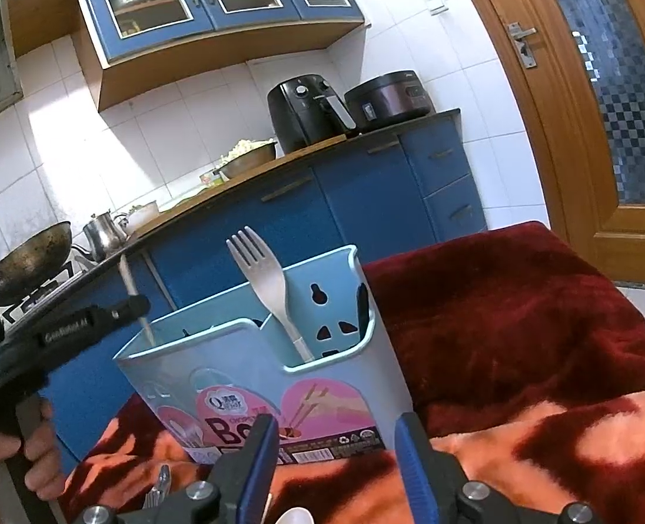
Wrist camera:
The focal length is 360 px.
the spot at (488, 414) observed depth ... 19.7 centimeters
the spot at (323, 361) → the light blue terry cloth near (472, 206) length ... light blue terry cloth not visible
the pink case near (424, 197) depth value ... not in frame
